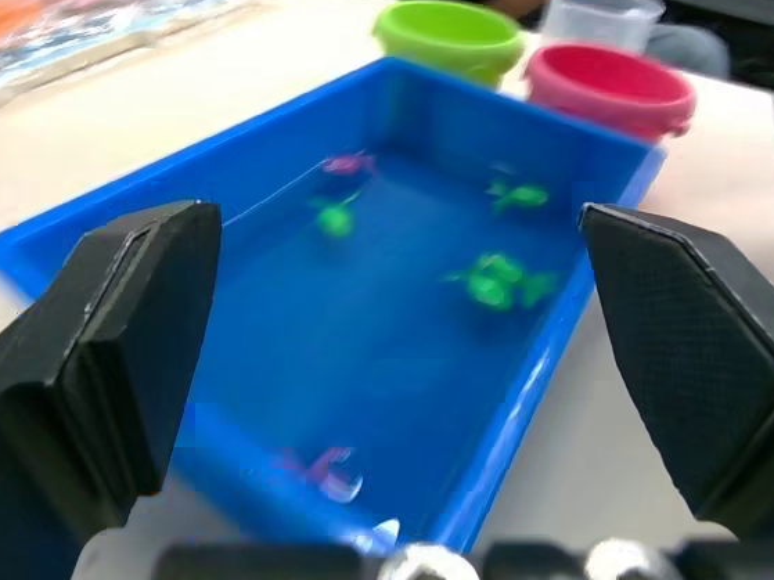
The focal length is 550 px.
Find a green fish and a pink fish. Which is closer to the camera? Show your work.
Green fish: pixel (334, 219), depth ≈ 32.1 cm
Pink fish: pixel (342, 165), depth ≈ 36.4 cm
Comparison: 32.1 < 36.4
Closer to the camera: green fish
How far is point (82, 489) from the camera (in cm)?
6.1
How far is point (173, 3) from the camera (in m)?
0.60
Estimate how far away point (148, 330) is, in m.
0.06
